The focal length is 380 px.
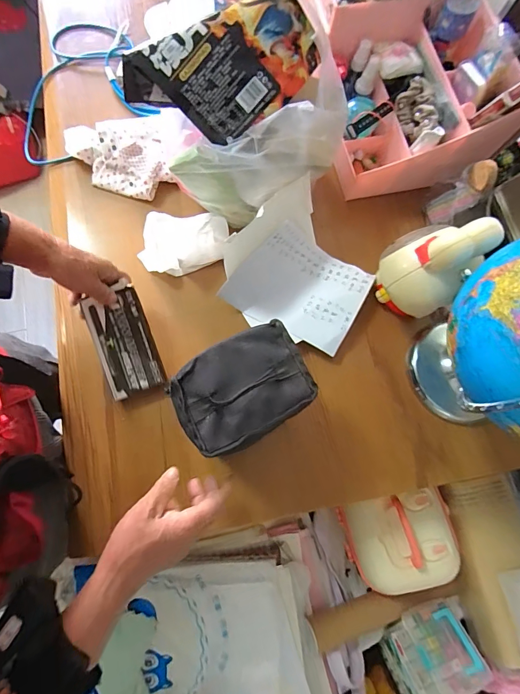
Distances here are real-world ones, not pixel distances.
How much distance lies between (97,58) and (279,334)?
673 millimetres

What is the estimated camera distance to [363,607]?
2.157ft

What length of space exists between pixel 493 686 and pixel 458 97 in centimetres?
91.9

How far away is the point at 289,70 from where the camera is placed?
1.509 ft

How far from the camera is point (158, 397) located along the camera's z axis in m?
0.55

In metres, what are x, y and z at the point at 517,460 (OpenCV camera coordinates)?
(0.352, 0.153, 0.565)

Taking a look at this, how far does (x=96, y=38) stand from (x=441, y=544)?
1.07m

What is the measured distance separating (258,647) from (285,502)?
0.24 meters

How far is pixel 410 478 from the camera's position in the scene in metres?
0.56

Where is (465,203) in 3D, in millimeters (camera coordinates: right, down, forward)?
(304, -217, 580)

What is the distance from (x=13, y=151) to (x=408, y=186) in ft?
4.42

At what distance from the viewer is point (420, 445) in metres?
0.58

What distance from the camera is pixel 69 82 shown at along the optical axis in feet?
2.16

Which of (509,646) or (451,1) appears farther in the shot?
(509,646)

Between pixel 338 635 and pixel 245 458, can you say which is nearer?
pixel 245 458

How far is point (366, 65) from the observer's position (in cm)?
59.0

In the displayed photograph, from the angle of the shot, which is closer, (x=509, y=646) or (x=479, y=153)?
(x=479, y=153)

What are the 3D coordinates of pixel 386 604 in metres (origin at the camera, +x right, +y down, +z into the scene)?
(0.200, 0.413, 0.663)

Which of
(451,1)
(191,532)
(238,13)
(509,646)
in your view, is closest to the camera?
(191,532)

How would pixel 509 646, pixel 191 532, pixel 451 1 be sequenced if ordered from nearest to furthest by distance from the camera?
pixel 191 532 → pixel 451 1 → pixel 509 646

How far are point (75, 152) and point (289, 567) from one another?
77.2cm

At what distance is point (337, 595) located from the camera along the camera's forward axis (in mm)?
682

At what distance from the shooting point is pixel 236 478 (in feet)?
1.76
